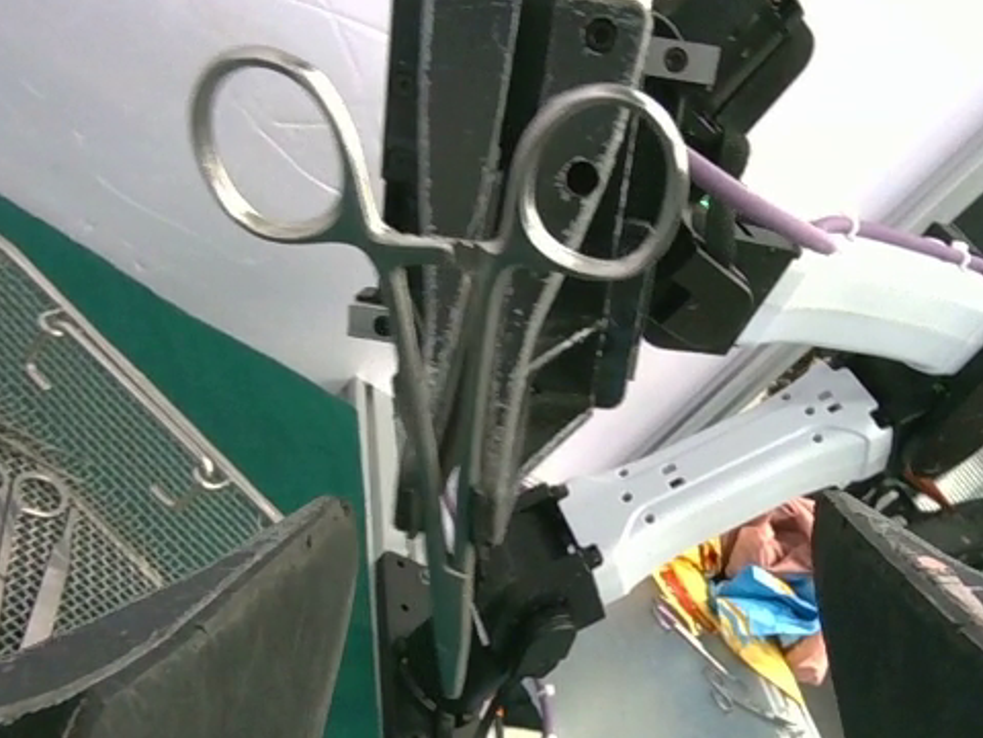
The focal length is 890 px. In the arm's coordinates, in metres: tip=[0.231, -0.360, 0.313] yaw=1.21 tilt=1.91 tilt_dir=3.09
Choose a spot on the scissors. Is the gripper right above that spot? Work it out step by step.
Scissors: pixel (525, 249)
Spot straight below the gripper: below the image
Gap right in the image ≈ -0.029 m
Gap up in the image ≈ 0.049 m
Image right, in the arm's axes = (cos(yaw), sin(yaw)) = (cos(1.21), sin(1.21)) = (0.353, 0.936)
Image up, in the arm's axes = (-sin(yaw), cos(yaw)) = (-0.936, 0.353)
Move = gap right × image right + gap up × image up = -0.029 × (0.353, 0.936) + 0.049 × (-0.936, 0.353) = (-0.056, -0.010) m
Target = tip + move = (0.231, -0.360) + (-0.056, -0.010) = (0.175, -0.370) m
Length of the move = √((-0.056)² + (-0.010)²) = 0.057 m
Lined up (within 0.02 m)? 0.057 ≥ 0.02, so no
